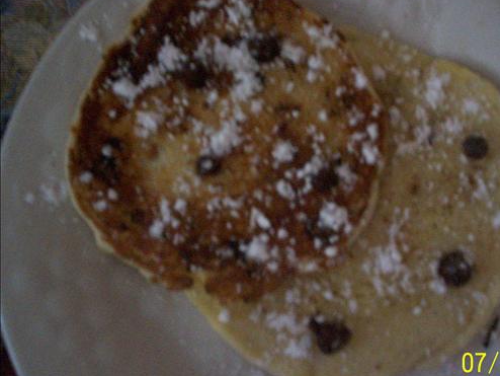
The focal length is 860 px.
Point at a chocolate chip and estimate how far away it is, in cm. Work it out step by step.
Pixel: (329, 334)
Endpoints: (309, 321), (346, 344)
Apparent size = √((346 − 309)² + (344 − 321)²) = 44 px
Real size ≈ 1.4 cm
Depth = focal length × real size / apparent size = 860 × 1.4 / 44 = 27.4 cm
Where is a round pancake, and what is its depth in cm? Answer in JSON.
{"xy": [407, 236], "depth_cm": 28.9}
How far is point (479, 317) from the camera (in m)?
0.291
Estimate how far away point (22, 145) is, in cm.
28.7
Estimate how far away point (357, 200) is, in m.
0.282
